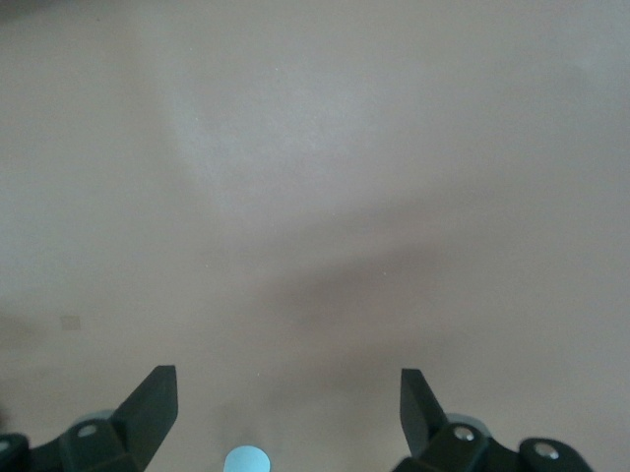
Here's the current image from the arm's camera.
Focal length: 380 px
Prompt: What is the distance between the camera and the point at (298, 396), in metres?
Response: Approx. 0.607 metres

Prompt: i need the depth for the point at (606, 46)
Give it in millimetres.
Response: Approx. 512 millimetres

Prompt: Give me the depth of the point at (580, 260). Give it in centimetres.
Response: Approx. 56.3 centimetres

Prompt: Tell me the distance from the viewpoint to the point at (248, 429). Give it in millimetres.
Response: Approx. 618 millimetres

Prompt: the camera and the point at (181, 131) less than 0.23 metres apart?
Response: No

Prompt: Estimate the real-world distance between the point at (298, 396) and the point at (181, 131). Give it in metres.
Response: Approx. 0.442 metres

